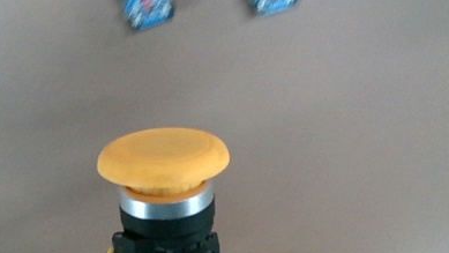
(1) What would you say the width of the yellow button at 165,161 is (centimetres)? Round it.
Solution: 4
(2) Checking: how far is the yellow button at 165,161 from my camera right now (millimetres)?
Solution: 128
